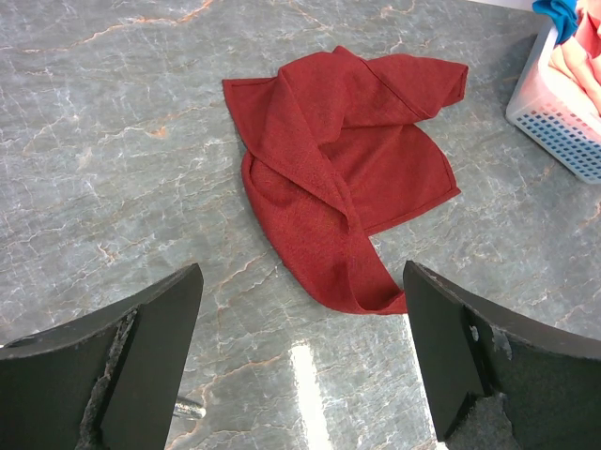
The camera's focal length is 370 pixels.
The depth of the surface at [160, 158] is thirty-nine centimetres.
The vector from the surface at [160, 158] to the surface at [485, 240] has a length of forty-three centimetres.
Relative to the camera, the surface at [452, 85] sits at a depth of fifty centimetres.
